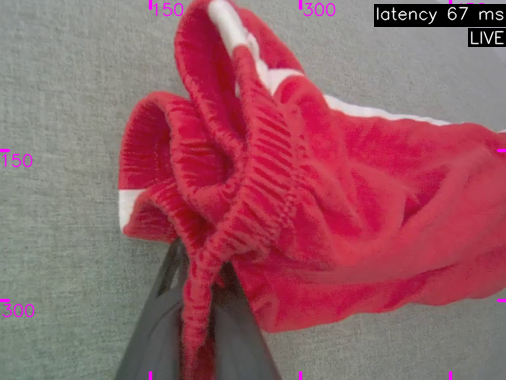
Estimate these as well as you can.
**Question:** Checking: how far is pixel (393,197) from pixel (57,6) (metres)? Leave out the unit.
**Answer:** 0.160

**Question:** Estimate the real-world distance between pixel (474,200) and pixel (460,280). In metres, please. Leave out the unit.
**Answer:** 0.048

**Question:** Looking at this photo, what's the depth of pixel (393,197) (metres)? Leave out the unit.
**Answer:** 0.134

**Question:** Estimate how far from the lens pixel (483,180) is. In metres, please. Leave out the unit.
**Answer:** 0.181

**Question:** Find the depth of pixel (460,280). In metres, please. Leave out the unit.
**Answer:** 0.190

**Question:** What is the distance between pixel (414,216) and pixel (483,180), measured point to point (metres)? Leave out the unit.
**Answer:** 0.068

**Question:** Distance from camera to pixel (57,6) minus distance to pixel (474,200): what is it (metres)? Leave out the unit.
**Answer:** -0.043

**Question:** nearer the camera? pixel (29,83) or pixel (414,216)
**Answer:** pixel (29,83)

